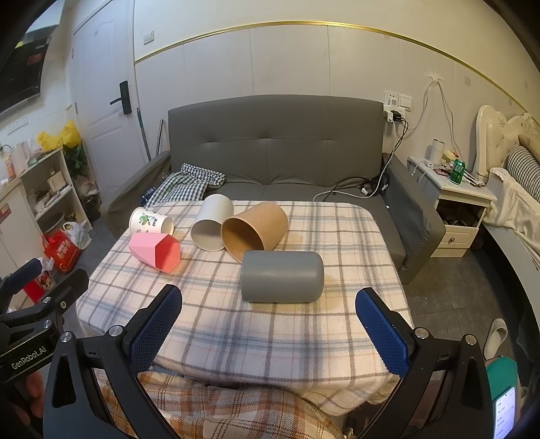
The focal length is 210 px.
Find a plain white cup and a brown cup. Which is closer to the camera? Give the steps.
Plain white cup: at (216, 208), depth: about 36.3 cm
Brown cup: at (261, 226), depth: about 30.1 cm
Depths: 30.1 < 36.3
Closer to the camera: brown cup
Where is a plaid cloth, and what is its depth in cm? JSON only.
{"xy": [314, 349], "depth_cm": 21.7}
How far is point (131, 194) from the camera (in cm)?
84.5
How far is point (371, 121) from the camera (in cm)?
81.1
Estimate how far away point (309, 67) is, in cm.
79.4
